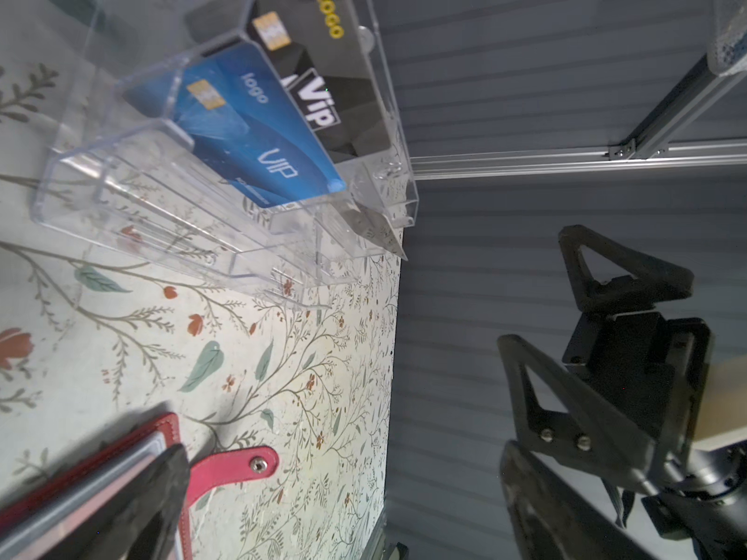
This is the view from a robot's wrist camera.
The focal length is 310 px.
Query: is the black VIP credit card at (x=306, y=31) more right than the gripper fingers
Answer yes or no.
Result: No
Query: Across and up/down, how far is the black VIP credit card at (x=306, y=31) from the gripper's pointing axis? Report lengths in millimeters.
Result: Left: 13 mm, then up: 111 mm
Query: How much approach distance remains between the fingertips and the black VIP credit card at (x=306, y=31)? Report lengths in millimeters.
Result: 71 mm
